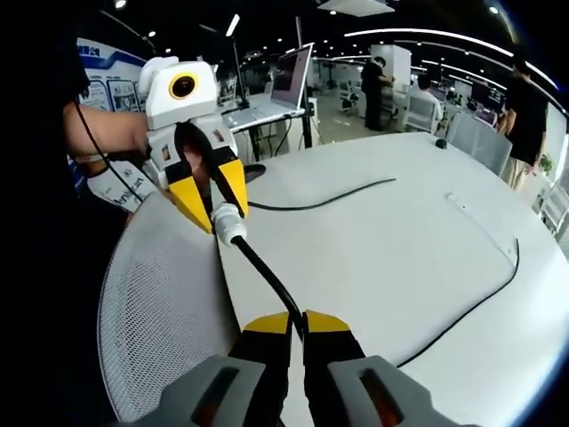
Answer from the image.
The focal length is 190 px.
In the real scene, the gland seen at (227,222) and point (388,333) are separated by 9.9in, point to point.
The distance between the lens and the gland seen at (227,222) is 4.8in.
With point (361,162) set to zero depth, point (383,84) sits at 76.6in.
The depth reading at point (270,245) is 13.7in.
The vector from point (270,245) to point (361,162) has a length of 15.9in.
